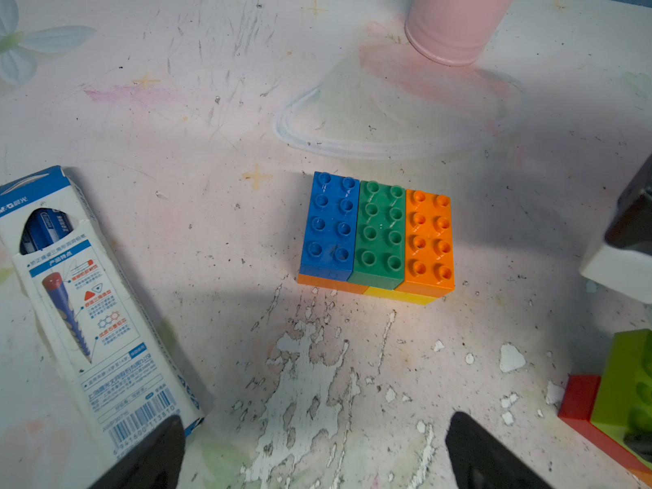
Find out if pixel 505,111 is farther than 54 centimetres from the camera
no

In three-dimensional space, how far apart are pixel 389,149 and pixel 220,472? No need to be exact. Write numbers in words.
twenty-six centimetres

which one closer to camera, pixel 95,118 or pixel 624,47?
pixel 95,118

I need to know which of pixel 148,35 and pixel 601,344 is farther from the camera.
pixel 148,35

From the camera's point of view, how much farther is pixel 389,149 than pixel 220,472? No need to be exact. Write numbers in words.
eleven centimetres

Estimate, in the real 3D scene, the distance from pixel 601,344 to pixel 624,47. No need to be exact. Write numbers in words.
thirty-eight centimetres

